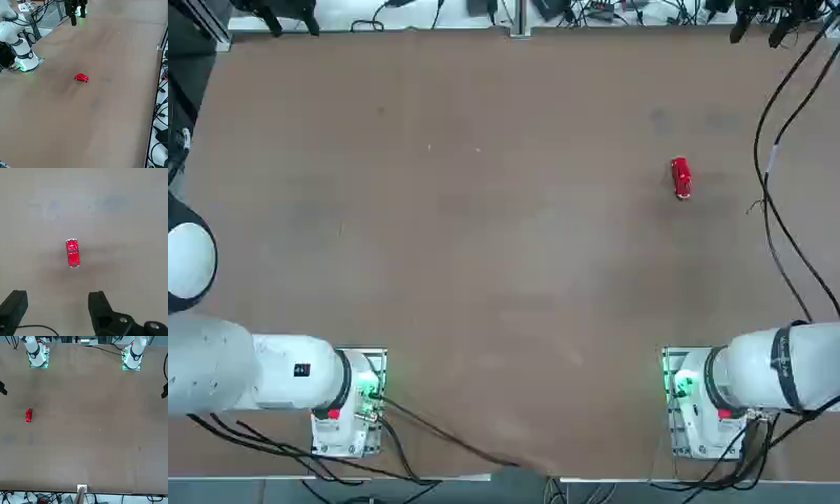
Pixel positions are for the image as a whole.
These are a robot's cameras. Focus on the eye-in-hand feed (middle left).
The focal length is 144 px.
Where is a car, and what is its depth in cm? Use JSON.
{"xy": [73, 253], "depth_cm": 53.6}
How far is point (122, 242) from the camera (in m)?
0.56
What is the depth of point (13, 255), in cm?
57.4
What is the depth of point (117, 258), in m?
0.57
